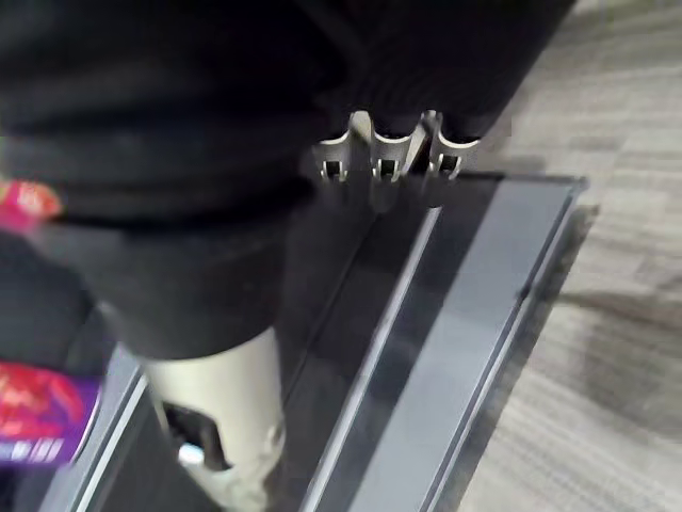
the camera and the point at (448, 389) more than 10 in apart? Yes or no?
Yes.
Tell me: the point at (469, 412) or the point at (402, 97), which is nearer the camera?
point at (402, 97)
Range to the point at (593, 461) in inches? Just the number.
16.2
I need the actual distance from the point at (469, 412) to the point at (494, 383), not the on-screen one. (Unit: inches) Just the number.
1.9
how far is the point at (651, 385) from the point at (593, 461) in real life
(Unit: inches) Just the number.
4.8
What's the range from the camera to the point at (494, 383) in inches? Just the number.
16.0
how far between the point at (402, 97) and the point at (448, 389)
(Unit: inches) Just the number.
17.2
